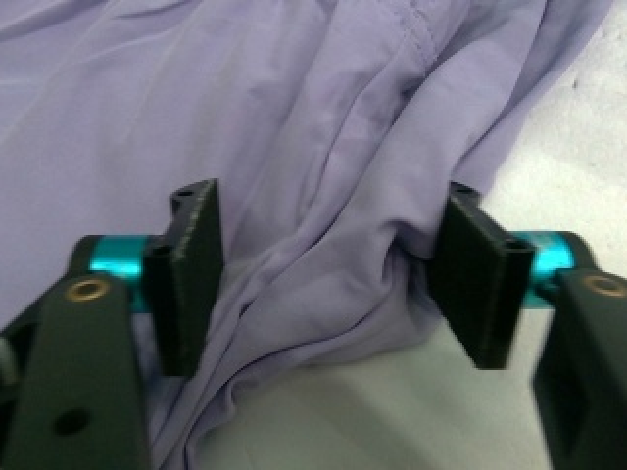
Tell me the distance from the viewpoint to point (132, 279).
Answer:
I'd estimate 71 mm.
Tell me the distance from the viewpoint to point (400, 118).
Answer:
I'd estimate 98 mm.
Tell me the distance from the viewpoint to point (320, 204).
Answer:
I'd estimate 94 mm.
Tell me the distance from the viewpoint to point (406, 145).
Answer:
I'd estimate 92 mm.
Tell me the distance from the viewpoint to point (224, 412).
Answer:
I'd estimate 83 mm.
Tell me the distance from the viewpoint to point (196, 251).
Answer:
I'd estimate 76 mm.
